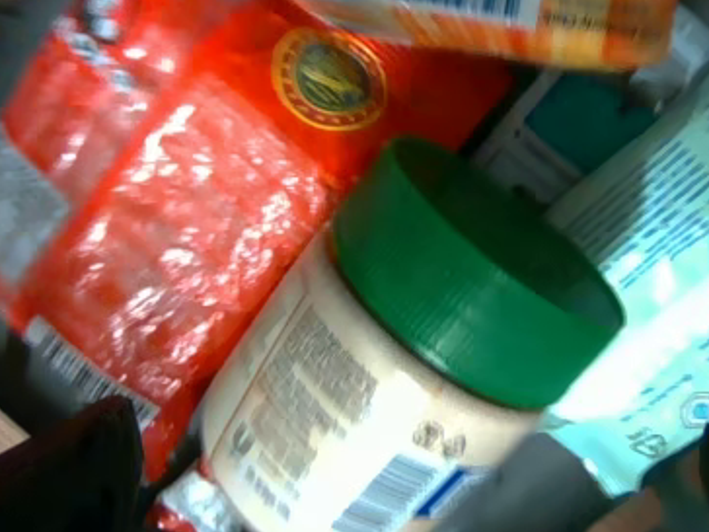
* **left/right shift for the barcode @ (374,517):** Left 0.008 m
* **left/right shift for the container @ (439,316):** Right 0.005 m
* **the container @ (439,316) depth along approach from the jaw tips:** 0.024 m
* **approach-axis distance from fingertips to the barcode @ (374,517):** 0.017 m
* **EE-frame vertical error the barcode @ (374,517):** Down 0.041 m
